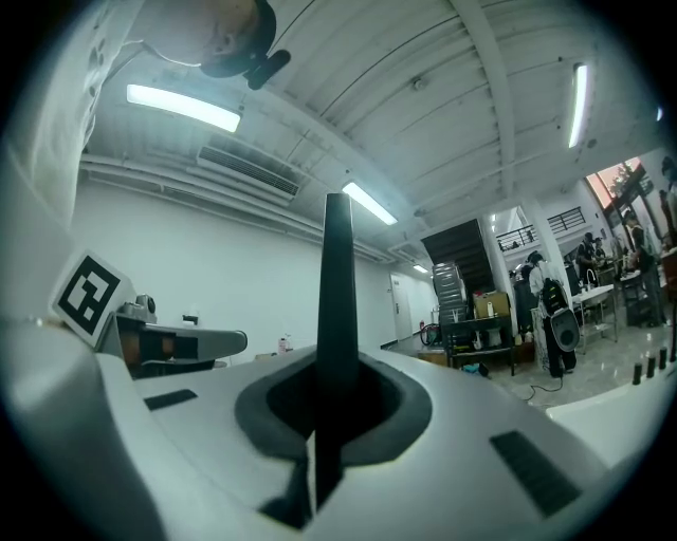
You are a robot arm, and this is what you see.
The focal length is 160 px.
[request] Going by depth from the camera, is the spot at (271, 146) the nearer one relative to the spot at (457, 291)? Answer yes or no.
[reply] Yes
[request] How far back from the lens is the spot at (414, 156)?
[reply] 1.61 metres
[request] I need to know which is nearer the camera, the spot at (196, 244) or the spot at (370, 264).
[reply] The spot at (196, 244)
